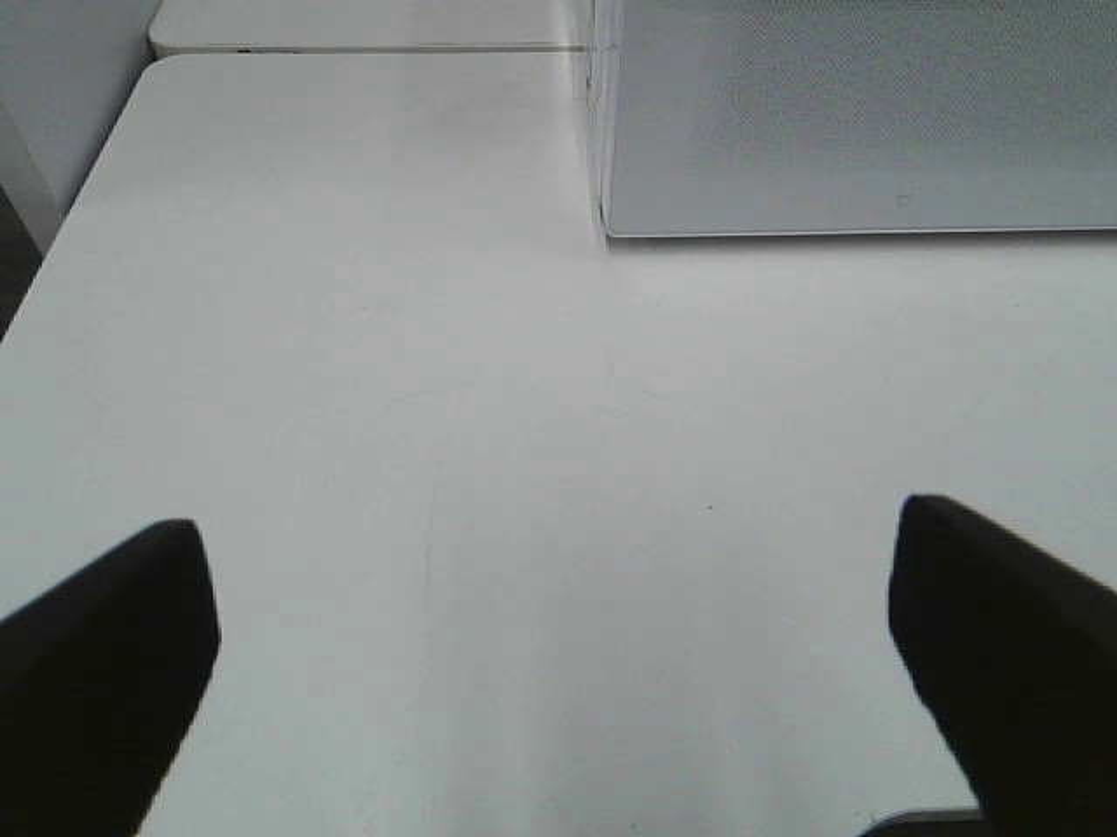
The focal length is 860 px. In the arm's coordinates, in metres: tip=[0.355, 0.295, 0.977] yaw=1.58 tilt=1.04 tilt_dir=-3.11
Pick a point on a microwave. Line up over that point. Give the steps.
Microwave: pixel (856, 114)
Where the gripper would land: below the image
Offset right in the image ≈ 0.161 m
Offset up in the image ≈ 0.352 m
Image right, in the arm's axes = (cos(yaw), sin(yaw)) = (cos(1.58), sin(1.58)) = (-0.009, 1.000)
Image up, in the arm's axes = (-sin(yaw), cos(yaw)) = (-1.000, -0.009)
Move = offset right × image right + offset up × image up = 0.161 × (-0.009, 1.000) + 0.352 × (-1.000, -0.009) = (-0.353, 0.158) m
Goal = tip + move = (0.355, 0.295) + (-0.353, 0.158) = (0.002, 0.453) m
Length of the move = √((-0.353)² + 0.158²) = 0.387 m
Lined up before moving (within 0.02 m)? 0.387 ≥ 0.02, so no
